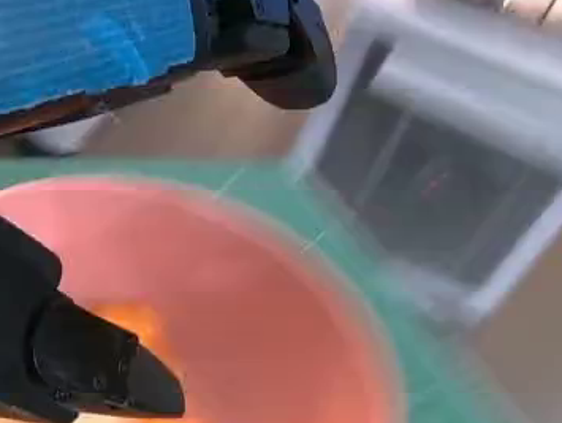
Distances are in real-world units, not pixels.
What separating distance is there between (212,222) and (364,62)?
774mm

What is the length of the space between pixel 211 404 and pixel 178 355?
3.2 centimetres

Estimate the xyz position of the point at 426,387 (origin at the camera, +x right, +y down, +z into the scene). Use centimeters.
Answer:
(9.2, 11.2, 40.2)

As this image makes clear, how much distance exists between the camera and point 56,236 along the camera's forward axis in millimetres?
289

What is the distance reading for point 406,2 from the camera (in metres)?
0.971

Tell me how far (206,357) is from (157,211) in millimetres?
80

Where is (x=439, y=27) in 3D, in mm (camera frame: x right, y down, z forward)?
(233, -273, 972)

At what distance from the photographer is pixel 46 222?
0.928 feet

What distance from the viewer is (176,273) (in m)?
0.323

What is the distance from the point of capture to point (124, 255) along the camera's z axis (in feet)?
1.028

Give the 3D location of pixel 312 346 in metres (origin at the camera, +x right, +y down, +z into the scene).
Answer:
(0.015, 0.066, 0.303)

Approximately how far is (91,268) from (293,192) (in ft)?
0.841

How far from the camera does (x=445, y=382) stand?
16.21 inches

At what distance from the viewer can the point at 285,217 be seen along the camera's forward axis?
19.66 inches

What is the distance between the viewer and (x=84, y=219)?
0.975 feet

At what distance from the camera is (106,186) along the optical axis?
0.989 feet
